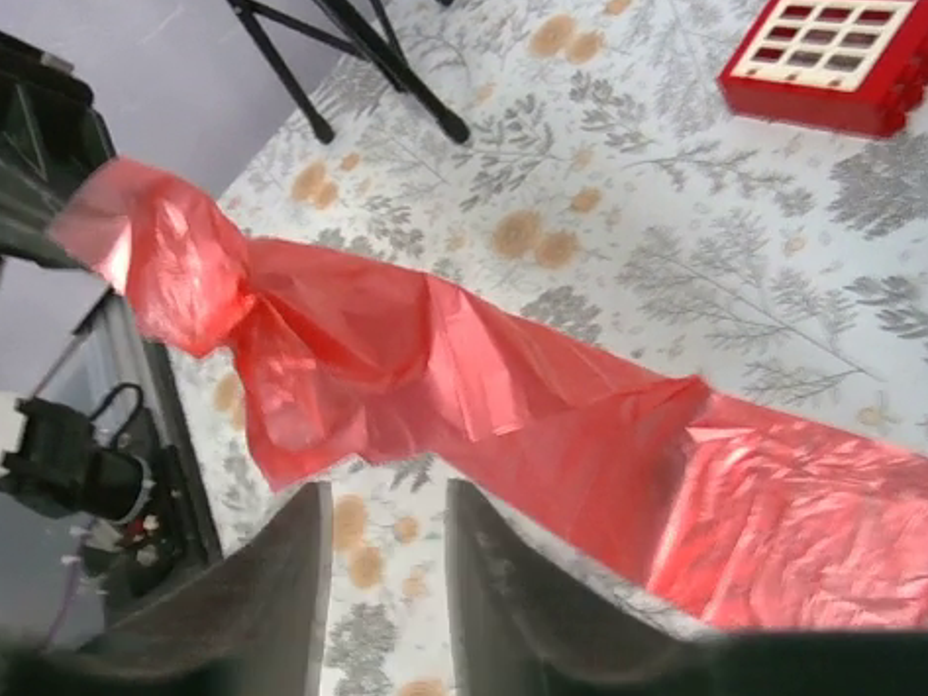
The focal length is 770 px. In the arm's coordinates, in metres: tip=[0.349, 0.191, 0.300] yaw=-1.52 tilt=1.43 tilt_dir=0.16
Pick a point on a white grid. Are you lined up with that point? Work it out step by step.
White grid: pixel (819, 42)
Spot straight below the gripper: (777, 693)
Offset right in the image ≈ 0.107 m
Offset up in the image ≈ 0.319 m
Image right, in the arm's axes = (cos(yaw), sin(yaw)) = (cos(-1.52), sin(-1.52)) = (0.051, -0.999)
Image up, in the arm's axes = (-sin(yaw), cos(yaw)) = (0.999, 0.051)
Move = offset right × image right + offset up × image up = 0.107 × (0.051, -0.999) + 0.319 × (0.999, 0.051) = (0.324, -0.091) m
New position = tip + move = (0.349, 0.191) + (0.324, -0.091) = (0.673, 0.100) m
Distance to move = √(0.324² + (-0.091)²) = 0.337 m
Lined up (within 0.02 m)? 0.337 ≥ 0.02, so no
